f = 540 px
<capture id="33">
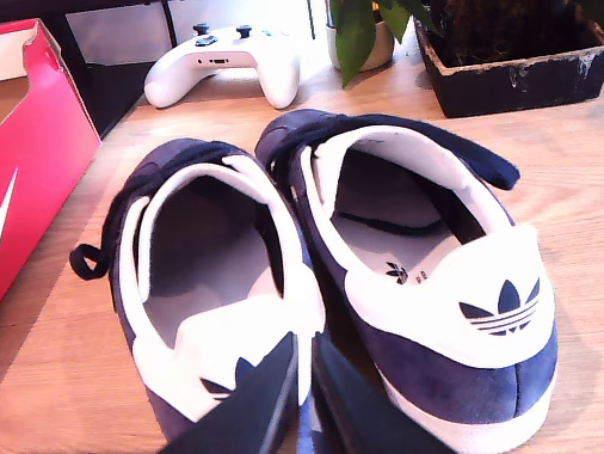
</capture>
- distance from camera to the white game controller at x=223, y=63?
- About 520 mm
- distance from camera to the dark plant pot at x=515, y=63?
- About 397 mm
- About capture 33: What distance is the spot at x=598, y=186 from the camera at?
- About 336 mm
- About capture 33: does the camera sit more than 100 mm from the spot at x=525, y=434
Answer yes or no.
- Yes
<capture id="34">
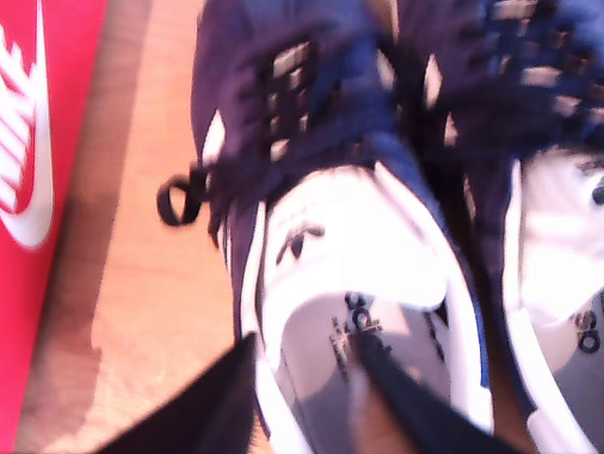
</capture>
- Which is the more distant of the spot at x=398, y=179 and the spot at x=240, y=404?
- The spot at x=398, y=179
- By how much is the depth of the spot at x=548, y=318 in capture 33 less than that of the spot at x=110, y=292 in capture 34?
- 101 mm
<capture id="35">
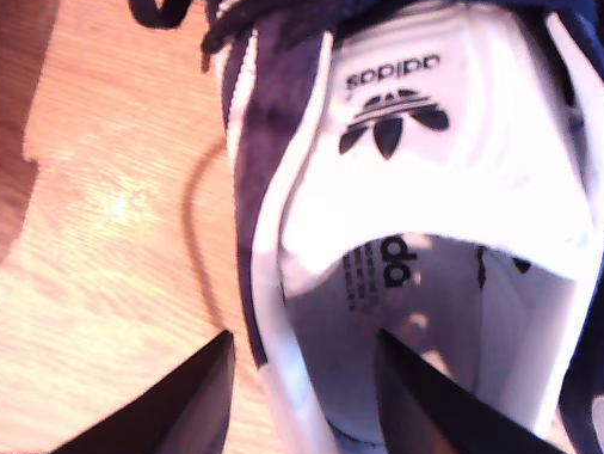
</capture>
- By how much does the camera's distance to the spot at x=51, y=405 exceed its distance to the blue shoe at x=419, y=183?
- About 120 mm
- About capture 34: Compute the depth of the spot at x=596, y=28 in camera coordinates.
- About 193 mm
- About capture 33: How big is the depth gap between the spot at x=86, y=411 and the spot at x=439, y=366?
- About 82 mm
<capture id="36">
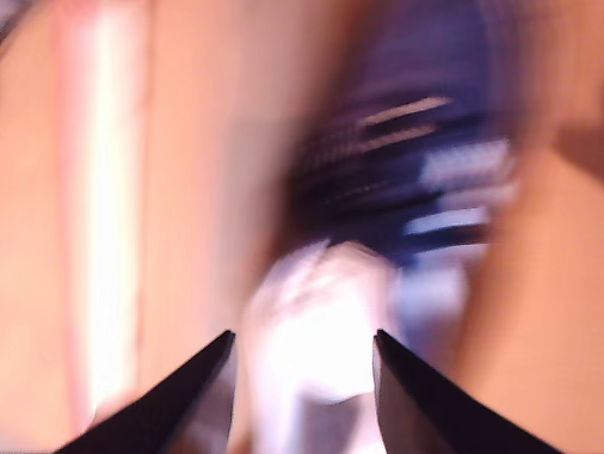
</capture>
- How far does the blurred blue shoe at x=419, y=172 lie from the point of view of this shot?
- About 276 mm
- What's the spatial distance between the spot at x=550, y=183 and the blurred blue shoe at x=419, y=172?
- About 60 mm
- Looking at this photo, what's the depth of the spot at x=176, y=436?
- About 86 mm
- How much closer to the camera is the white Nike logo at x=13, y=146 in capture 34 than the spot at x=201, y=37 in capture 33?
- 320 mm
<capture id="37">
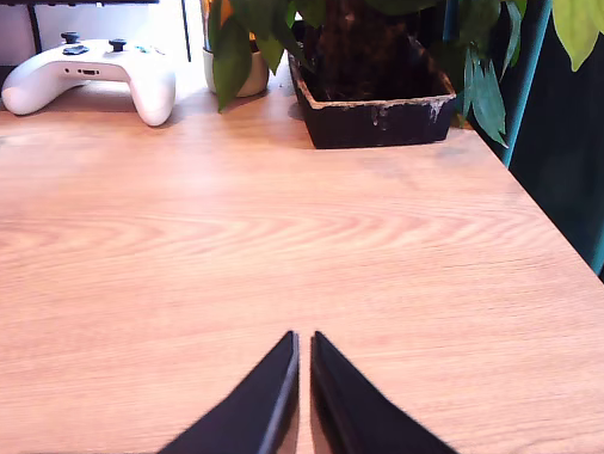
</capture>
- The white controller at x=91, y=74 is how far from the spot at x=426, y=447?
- About 500 mm
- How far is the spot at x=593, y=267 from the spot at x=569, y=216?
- About 65 mm
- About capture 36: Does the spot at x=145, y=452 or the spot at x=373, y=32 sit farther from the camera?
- The spot at x=373, y=32
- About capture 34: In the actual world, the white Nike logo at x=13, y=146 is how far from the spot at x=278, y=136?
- About 118 mm
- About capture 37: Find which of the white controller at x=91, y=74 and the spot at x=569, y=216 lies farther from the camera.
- The spot at x=569, y=216
